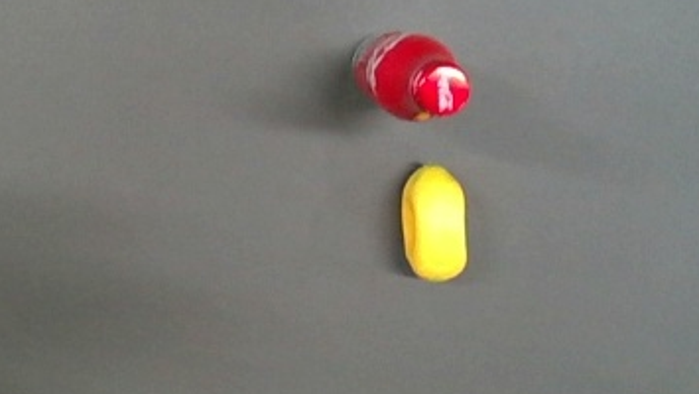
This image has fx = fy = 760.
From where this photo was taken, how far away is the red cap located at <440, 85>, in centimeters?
37.6
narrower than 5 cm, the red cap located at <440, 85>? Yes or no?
Yes
